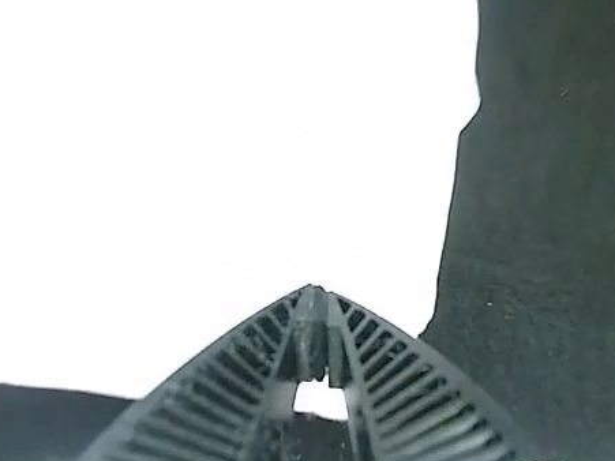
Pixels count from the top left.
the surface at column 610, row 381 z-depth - 17.0 cm.
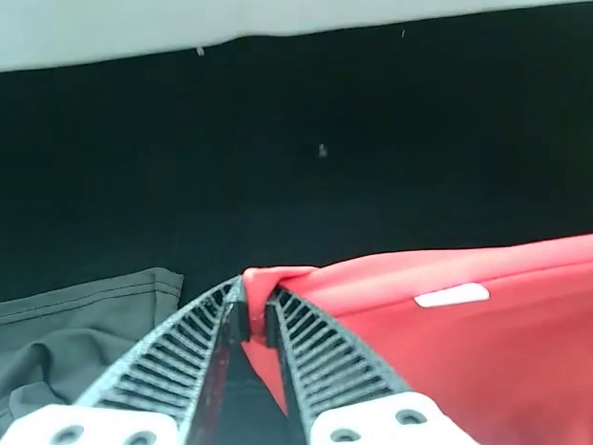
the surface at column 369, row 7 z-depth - 39.6 cm.
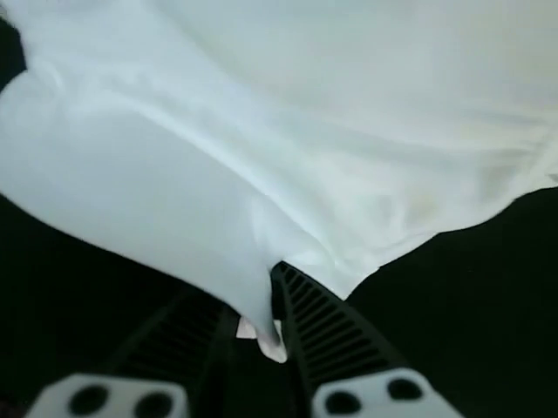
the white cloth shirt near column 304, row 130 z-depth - 15.2 cm.
